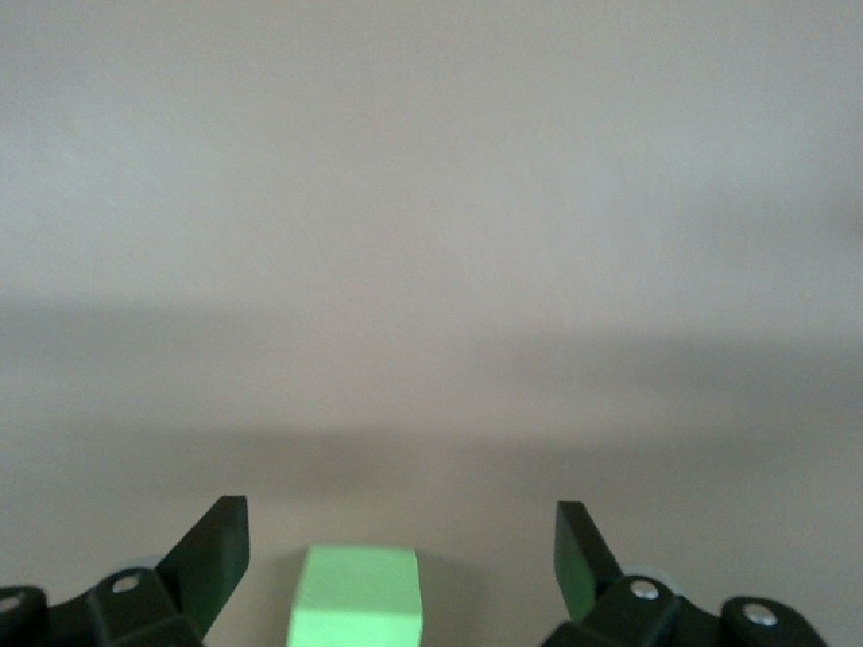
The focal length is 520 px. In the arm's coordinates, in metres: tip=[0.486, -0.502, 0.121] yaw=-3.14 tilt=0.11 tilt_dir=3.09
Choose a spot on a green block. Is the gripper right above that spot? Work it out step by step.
Green block: at (358, 592)
Going straight down, the gripper lands at: (393, 421)
Gap right in the picture ≈ -0.020 m
Gap up in the picture ≈ -0.076 m
Picture right, in the arm's axes = (cos(yaw), sin(yaw)) = (cos(-3.14), sin(-3.14)) = (-1.000, -0.002)
Picture up, in the arm's axes = (-sin(yaw), cos(yaw)) = (0.002, -1.000)
Move = gap right × picture right + gap up × picture up = -0.020 × (-1.000, -0.002) + (-0.076) × (0.002, -1.000) = (0.020, 0.076) m
New position = tip + move = (0.486, -0.502) + (0.020, 0.076) = (0.506, -0.426) m
Length of the move = √(0.020² + 0.076²) = 0.079 m
Lined up (within 0.02 m)? 0.079 ≥ 0.02, so no
